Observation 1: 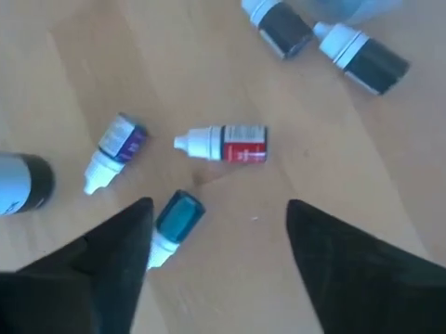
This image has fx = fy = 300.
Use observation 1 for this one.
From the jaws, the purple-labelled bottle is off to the left as seen in the photo.
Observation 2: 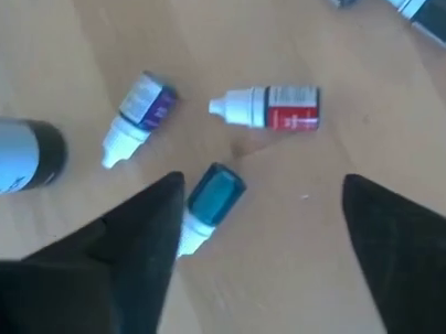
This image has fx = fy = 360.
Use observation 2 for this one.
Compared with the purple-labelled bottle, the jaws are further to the right in the image.
